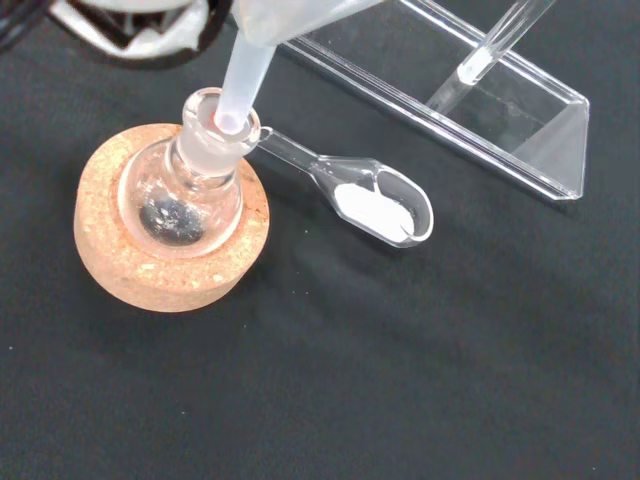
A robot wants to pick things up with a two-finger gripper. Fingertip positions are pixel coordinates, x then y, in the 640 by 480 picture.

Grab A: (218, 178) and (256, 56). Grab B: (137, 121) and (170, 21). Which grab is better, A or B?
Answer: A

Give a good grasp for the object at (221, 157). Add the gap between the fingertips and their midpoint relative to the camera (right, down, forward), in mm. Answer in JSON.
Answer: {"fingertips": [[176, 87], [275, 138]], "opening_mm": 35, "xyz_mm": [-31, -42, 199]}

